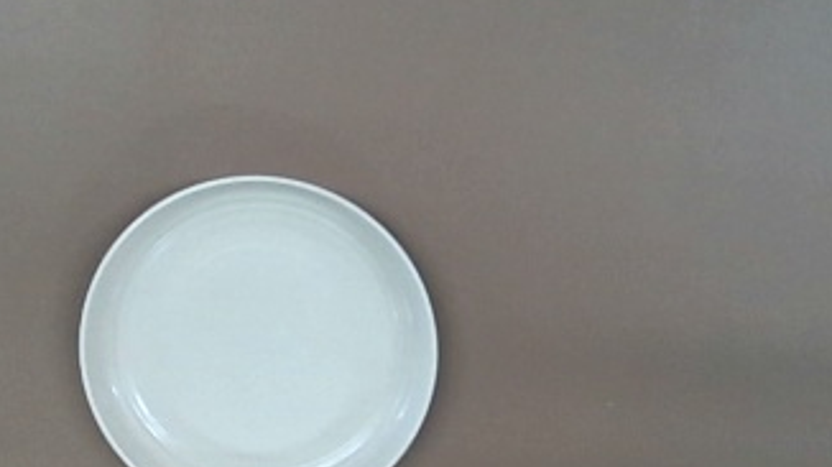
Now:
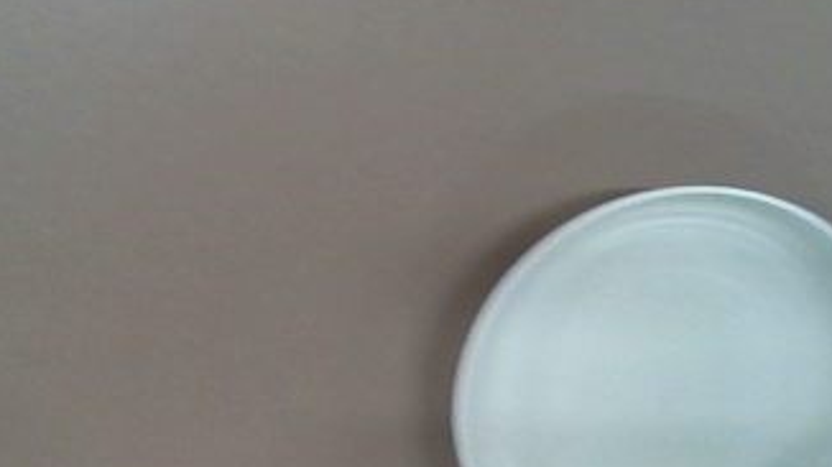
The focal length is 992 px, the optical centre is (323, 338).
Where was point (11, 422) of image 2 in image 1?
out of view
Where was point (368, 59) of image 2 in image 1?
[20, 63]
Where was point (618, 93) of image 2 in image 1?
[215, 102]
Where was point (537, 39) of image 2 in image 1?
[150, 56]
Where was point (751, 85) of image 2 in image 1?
[318, 103]
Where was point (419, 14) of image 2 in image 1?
[59, 30]
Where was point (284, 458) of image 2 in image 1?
out of view
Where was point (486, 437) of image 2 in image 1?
[111, 373]
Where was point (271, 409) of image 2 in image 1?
out of view
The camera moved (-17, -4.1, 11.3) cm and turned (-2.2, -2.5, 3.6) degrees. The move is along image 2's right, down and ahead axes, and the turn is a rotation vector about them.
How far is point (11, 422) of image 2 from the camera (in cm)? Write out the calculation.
Match in image 1: out of view, so can't triangulate
Depth by eye: about 47.8 cm
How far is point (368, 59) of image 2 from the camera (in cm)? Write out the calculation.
Match in image 1: (20, 63)
Lens distortion: small
Corrected for the turn = (20, 63) rotated by (2.2, 2.5, -3.6) degrees = (46, 44)
Parallax in x = 46 - 368 = -322 px
Pixels from centre = 46 - 323 = -277 px
Depth = (focal length * move right - pixels from centre * move ahead) / parallax = (992 * (-17) - (-277) * 11.3) / (-322) = (-16864 - (-3130.1)) / (-322) = -13733.9 / (-322) = 42.7 cm
